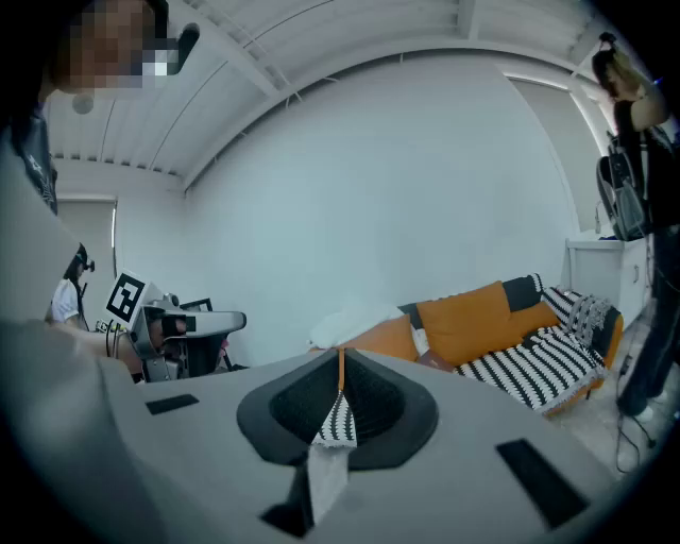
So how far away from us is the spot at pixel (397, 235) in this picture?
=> Approximately 0.969 meters.
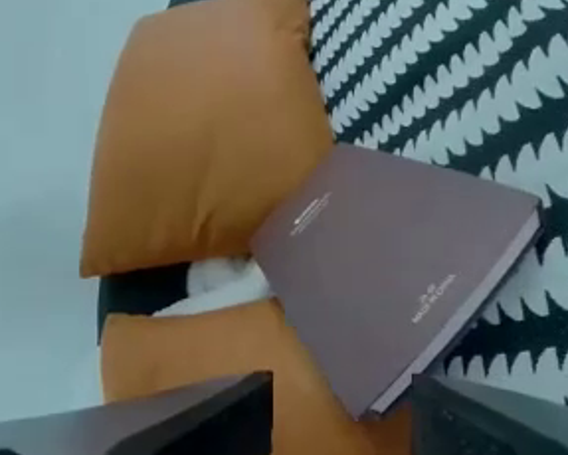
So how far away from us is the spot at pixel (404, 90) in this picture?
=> Approximately 0.285 meters.
